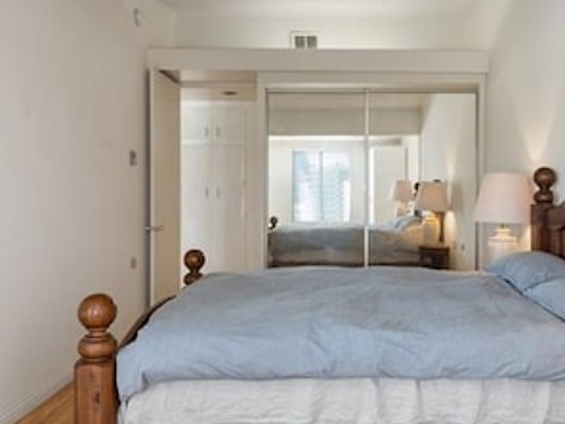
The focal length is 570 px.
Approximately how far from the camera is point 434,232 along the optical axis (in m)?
4.48

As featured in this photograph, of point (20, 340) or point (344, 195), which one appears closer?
point (20, 340)

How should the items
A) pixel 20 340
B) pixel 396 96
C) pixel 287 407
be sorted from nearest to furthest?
pixel 287 407, pixel 20 340, pixel 396 96

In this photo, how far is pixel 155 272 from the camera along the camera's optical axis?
15.1 feet

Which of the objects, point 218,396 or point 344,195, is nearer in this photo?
point 218,396

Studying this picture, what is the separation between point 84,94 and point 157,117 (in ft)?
3.05

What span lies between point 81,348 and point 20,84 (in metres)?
1.62

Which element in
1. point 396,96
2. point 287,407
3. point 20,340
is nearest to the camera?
point 287,407

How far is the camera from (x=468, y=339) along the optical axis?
2040 mm

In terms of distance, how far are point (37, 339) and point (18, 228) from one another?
64cm

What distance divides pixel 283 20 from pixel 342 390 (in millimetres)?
3702

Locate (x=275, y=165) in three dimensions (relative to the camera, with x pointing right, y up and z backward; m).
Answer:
(-0.05, 0.38, -4.60)

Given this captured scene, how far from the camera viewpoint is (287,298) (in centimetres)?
256

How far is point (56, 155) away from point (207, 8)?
6.94 feet

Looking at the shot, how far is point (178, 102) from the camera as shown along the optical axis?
16.4 feet

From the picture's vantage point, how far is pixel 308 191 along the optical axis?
15.3 feet

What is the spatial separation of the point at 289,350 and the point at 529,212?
2081mm

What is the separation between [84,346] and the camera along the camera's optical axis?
2.06m

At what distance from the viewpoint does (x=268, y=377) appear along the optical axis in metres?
2.05

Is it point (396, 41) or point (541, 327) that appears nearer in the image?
point (541, 327)

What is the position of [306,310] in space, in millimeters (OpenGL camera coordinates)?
(101, -398, -2328)

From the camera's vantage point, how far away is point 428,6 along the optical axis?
4.58 metres

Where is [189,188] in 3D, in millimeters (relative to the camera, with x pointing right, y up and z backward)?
(-936, 250, -5840)
